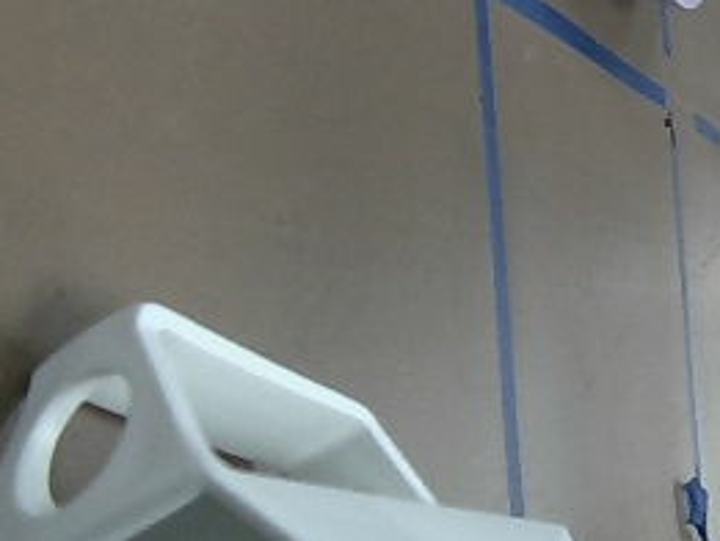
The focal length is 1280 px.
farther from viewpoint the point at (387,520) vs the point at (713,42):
point at (713,42)
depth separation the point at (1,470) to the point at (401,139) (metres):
0.133
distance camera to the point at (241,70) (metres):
0.247
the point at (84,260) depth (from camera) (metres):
0.202
